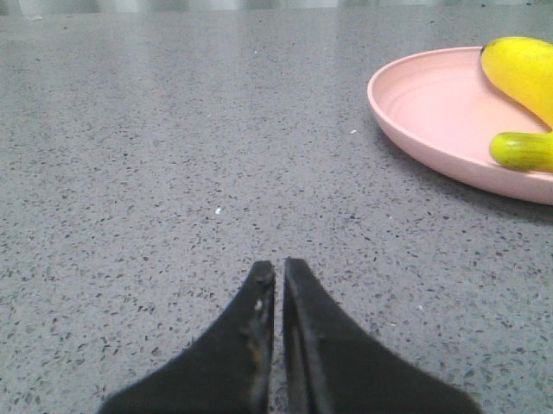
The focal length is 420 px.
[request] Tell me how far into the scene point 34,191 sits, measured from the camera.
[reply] About 0.242 m
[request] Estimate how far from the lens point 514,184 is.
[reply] About 0.193 m
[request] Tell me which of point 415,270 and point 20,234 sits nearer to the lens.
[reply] Point 415,270
